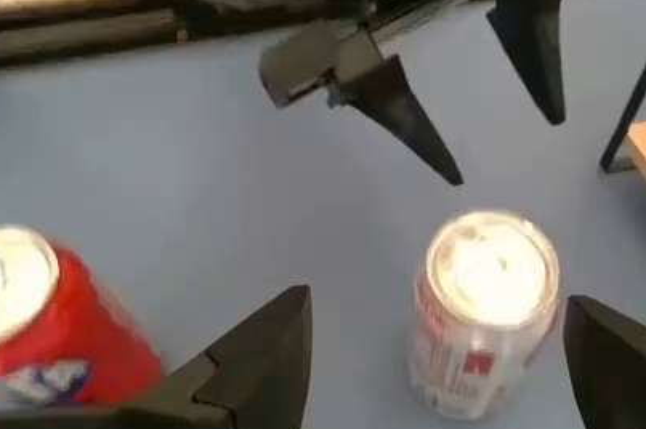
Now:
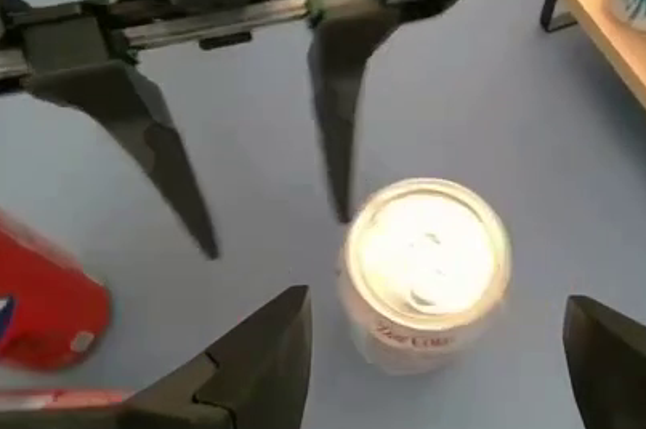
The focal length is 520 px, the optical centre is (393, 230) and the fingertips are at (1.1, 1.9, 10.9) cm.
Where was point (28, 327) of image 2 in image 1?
[95, 392]
